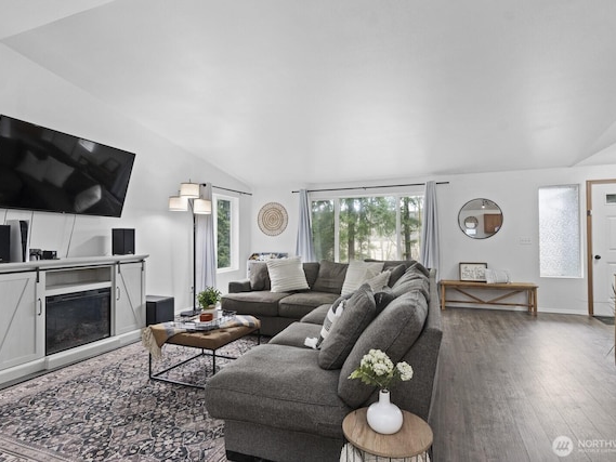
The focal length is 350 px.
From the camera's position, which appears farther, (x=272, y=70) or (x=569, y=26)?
(x=272, y=70)

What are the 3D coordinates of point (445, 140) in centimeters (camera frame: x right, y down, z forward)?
(181, -120, 467)

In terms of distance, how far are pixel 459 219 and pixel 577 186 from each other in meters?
1.72

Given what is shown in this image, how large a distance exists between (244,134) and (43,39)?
7.48 ft

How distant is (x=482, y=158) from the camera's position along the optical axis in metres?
5.21

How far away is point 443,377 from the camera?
299cm

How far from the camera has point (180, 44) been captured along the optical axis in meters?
3.01

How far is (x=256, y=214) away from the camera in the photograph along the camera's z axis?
712 cm

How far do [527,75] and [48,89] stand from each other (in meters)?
4.61

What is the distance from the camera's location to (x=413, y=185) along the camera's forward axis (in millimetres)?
6122

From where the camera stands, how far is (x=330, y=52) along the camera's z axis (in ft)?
9.93

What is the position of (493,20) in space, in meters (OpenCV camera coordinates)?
(1.34, -1.53, 2.58)

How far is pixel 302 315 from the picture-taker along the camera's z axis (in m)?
3.91

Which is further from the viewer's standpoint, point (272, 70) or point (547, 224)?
point (547, 224)

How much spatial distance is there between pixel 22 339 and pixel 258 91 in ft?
10.3

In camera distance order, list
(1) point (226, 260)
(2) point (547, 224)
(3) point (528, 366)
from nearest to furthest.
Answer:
(3) point (528, 366)
(2) point (547, 224)
(1) point (226, 260)

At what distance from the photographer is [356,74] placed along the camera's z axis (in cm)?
331

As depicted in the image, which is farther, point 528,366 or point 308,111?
point 308,111

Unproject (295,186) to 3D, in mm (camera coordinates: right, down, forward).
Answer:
(-254, -863, 6885)

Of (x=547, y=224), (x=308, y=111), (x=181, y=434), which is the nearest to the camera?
(x=181, y=434)

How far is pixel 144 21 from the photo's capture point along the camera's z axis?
278cm

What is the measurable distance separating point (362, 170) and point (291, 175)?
1.29 meters

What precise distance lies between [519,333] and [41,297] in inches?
201
